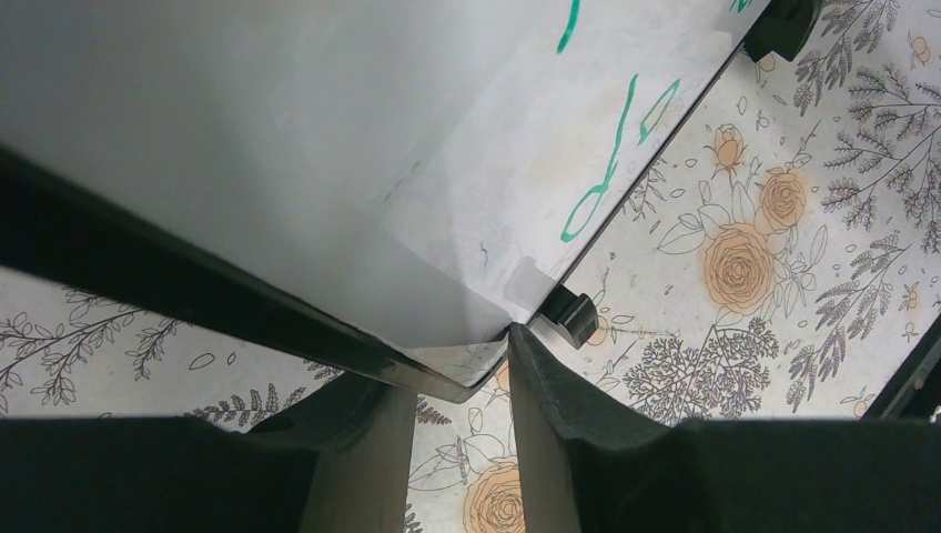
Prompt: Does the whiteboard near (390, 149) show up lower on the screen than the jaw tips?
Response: no

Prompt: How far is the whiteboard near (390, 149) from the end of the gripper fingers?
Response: about 4.1 inches

